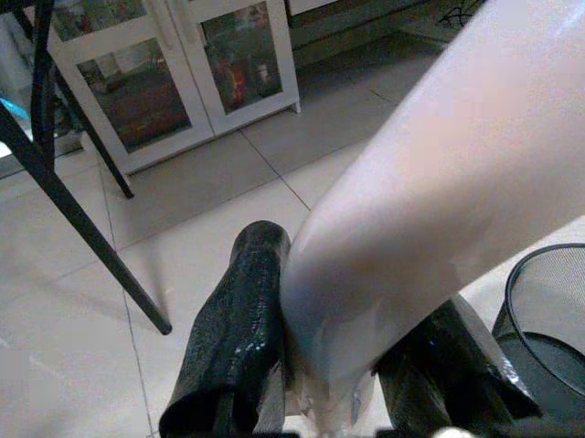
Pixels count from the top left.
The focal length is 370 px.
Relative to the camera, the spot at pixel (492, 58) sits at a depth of 6.5 cm.
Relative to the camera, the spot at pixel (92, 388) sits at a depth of 78.5 cm.
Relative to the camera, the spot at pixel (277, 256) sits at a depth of 7.3 cm.
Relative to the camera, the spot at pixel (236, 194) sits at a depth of 109.0 cm.
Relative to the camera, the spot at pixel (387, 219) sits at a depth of 7.0 cm.
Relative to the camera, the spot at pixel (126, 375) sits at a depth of 78.9 cm.
